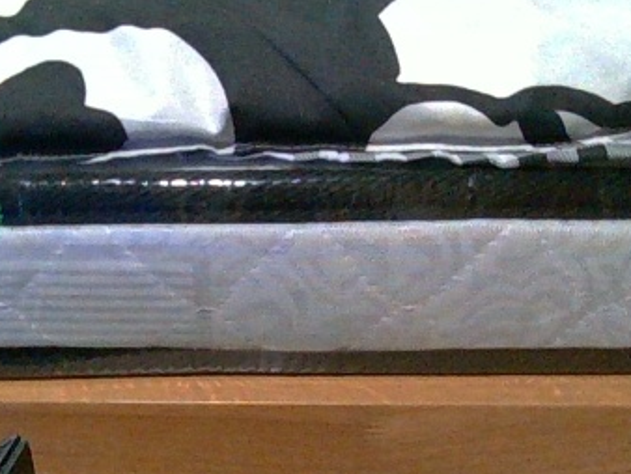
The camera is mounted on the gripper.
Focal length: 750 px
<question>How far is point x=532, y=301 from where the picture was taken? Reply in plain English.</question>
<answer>Estimated at 29.4 centimeters.</answer>
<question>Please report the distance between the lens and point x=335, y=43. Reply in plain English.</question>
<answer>Depth: 29.7 centimeters.</answer>
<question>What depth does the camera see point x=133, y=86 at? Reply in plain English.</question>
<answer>Roughly 27.8 centimeters.</answer>
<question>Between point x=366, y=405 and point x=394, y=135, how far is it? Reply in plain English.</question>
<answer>Roughly 10.2 centimeters in a straight line.</answer>
